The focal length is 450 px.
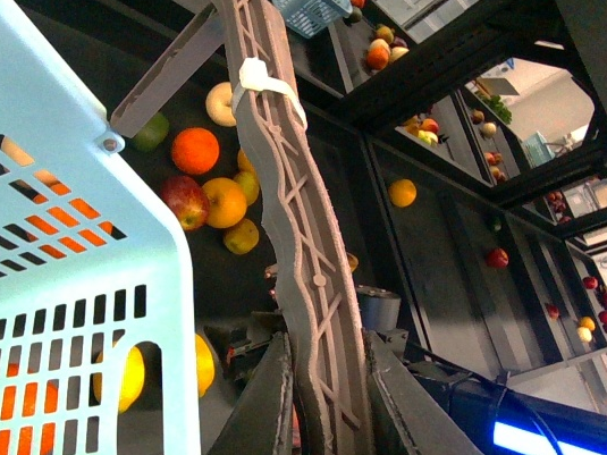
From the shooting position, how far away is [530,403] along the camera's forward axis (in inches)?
14.12

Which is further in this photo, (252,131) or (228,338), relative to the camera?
(228,338)

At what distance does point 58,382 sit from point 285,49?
257mm

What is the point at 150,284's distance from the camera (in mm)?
289

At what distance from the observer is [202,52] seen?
193mm

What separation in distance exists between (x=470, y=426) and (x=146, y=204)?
12.21 inches

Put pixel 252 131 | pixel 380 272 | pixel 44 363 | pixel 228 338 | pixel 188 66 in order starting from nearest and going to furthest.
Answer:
pixel 252 131 < pixel 188 66 < pixel 44 363 < pixel 228 338 < pixel 380 272

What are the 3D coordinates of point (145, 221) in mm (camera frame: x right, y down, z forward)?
(-96, -3, 273)

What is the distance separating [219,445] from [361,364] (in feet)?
0.11

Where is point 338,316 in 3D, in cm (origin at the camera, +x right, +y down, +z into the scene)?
(0.7, 1.9, 9.4)

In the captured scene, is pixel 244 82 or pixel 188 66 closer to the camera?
pixel 244 82

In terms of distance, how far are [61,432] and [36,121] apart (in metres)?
0.18

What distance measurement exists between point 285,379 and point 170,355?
204 mm

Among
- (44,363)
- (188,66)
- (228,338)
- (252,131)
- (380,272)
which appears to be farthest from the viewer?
(380,272)

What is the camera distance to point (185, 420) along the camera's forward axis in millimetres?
234

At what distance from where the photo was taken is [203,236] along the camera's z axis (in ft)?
2.39

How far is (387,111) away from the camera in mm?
1177

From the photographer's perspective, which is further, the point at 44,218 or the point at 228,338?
the point at 228,338

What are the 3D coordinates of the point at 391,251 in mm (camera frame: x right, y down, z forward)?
(202, 55, 1045)

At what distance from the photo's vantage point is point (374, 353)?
89 mm

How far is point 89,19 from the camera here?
68.5 cm

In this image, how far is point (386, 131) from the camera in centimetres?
123.5

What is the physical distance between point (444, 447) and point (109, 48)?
81.2cm
